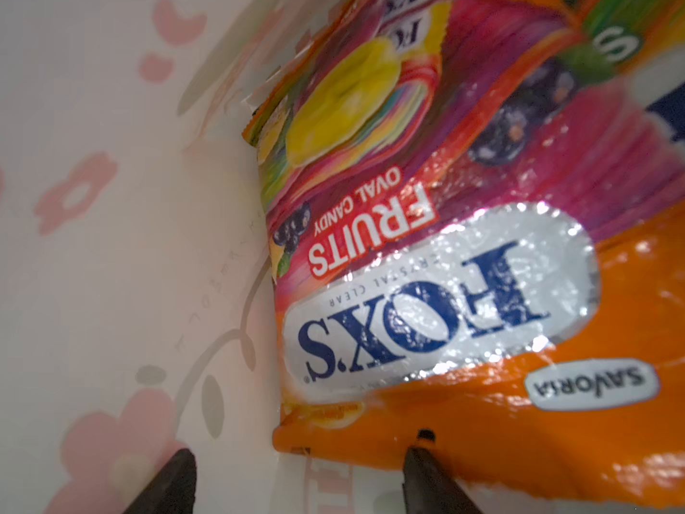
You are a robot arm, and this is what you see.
Q: Tell me the distance between the camera and the point at (x=567, y=139). Measure in centimeters. Just the number.
A: 8.6
Q: How far does the point at (x=675, y=12) lie from the point of view of this shot in centimeters? Just the number.
A: 9.5
Q: Farther one, the point at (x=332, y=139) or the point at (x=408, y=438)?
A: point at (x=332, y=139)
Q: depth of the point at (x=567, y=352)
Measure in centimeters. Just the number.
A: 8.2
Q: How far is the point at (x=504, y=17) from me, looking through this camera in centimeters? Just the number.
A: 9.4
Q: How much is the distance from the point at (x=408, y=438) to the point at (x=567, y=139) in centimeters? Just the number.
A: 8.2
Q: Quick check: how far is the point at (x=567, y=352) from the point at (x=374, y=269) in centimeters? Just the number.
A: 4.9
